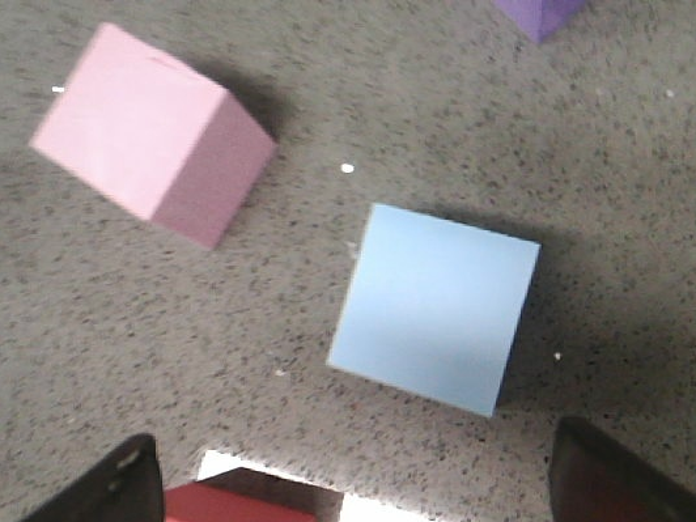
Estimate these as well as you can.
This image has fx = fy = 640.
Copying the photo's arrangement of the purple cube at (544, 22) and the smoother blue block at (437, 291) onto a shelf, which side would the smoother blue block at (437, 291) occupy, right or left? Left.
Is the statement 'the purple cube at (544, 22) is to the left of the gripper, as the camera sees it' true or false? False.
